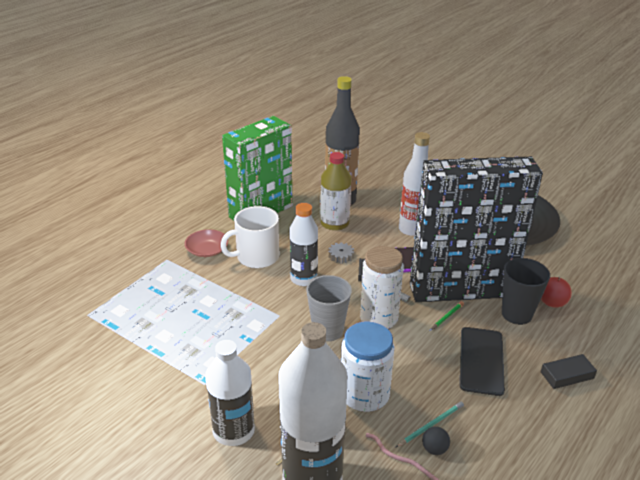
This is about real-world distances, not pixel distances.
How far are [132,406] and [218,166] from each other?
2.549 ft

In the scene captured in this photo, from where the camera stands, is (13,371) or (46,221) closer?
(13,371)

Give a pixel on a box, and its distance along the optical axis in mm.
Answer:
(258,166), 1483 mm

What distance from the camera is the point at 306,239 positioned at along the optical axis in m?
1.321

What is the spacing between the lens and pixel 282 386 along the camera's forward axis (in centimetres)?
86.9

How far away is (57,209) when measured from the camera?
1597 millimetres

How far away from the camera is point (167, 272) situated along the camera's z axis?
1417mm

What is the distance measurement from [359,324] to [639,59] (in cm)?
179.4

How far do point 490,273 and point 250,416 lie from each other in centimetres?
54.4

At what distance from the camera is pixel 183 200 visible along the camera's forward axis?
1.634m

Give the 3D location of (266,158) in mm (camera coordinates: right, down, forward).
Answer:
(-115, -175, 1489)

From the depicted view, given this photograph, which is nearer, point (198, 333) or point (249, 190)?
point (198, 333)

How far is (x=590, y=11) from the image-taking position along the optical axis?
2774 millimetres

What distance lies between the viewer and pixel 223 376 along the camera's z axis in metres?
1.000

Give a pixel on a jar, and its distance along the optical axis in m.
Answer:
(368,365), 1.064 m

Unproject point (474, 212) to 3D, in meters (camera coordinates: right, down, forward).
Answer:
(0.275, -0.049, 1.234)

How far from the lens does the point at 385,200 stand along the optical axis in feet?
5.392

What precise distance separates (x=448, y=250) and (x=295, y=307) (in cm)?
31.0

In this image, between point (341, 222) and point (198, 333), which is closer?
point (198, 333)
